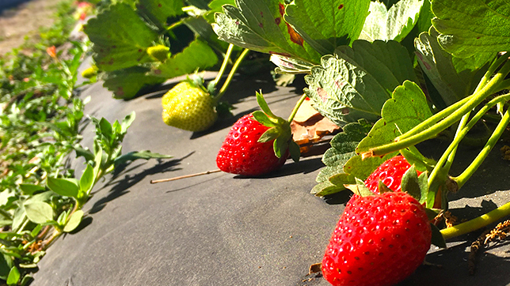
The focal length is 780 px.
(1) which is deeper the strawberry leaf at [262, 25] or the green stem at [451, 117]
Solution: The strawberry leaf.
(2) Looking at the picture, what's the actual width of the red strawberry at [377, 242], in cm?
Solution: 3.8 cm.
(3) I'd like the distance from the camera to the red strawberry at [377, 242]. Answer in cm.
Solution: 24.3 cm.
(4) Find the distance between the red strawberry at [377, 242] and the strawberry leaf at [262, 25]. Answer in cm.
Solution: 14.3 cm.
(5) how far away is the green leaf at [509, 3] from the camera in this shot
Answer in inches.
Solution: 10.4 in.
